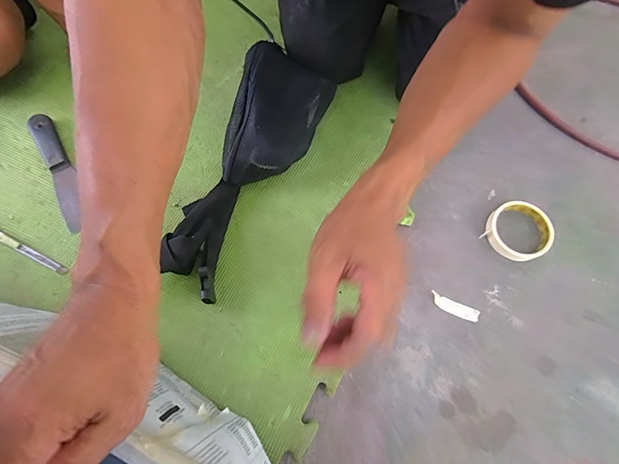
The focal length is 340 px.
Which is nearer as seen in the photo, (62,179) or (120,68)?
(120,68)

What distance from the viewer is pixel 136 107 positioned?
222 mm

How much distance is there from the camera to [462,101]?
309 millimetres

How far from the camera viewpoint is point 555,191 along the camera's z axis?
0.56m

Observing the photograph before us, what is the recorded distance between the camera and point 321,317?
24.7cm

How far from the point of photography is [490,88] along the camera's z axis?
314mm

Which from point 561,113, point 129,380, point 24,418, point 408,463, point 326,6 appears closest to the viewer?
point 24,418

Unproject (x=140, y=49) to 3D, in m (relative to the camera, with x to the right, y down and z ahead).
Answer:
(-0.107, -0.115, 0.217)

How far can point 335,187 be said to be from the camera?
0.51 m

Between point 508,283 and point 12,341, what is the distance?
57.1 centimetres

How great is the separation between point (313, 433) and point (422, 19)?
54.2 centimetres

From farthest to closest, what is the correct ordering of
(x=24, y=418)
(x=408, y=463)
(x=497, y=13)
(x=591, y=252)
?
(x=591, y=252)
(x=408, y=463)
(x=497, y=13)
(x=24, y=418)

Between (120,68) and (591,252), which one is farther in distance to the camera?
(591,252)

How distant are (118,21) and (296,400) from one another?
0.40 m

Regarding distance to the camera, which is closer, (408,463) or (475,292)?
(408,463)

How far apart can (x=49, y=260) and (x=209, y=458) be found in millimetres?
344

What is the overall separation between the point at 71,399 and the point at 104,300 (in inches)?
2.30

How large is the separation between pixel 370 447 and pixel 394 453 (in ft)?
0.09

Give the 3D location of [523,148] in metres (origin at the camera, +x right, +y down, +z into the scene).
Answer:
(0.358, -0.139, 0.574)

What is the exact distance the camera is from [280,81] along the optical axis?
479mm

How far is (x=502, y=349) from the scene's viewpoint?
0.46 m

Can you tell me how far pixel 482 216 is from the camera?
20.89 inches

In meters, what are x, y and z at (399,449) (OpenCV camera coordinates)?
(0.108, 0.260, 0.412)
